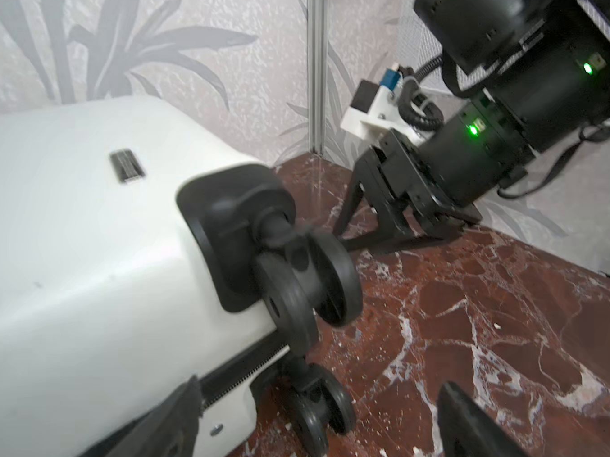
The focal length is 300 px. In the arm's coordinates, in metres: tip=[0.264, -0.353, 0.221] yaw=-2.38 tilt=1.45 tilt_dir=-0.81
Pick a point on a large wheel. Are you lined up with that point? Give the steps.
Large wheel: at (285, 298)
Going straight down, the gripper lands: below the image
Gap right in the image: about -0.015 m
Gap up in the image: about 0.056 m
Image right, in the arm's axes = (cos(yaw), sin(yaw)) = (cos(-2.38), sin(-2.38)) = (-0.724, -0.690)
Image up, in the arm's axes = (-sin(yaw), cos(yaw)) = (0.690, -0.724)
Move = gap right * image right + gap up * image up = -0.015 * (-0.724, -0.690) + 0.056 * (0.690, -0.724) = (0.050, -0.030) m
Goal = tip + move = (0.264, -0.353) + (0.050, -0.030) = (0.314, -0.383) m
Distance to move = sqrt(0.050^2 + (-0.030)^2) = 0.058 m
Lined up (within 0.02 m)? 0.058 >= 0.02, so no
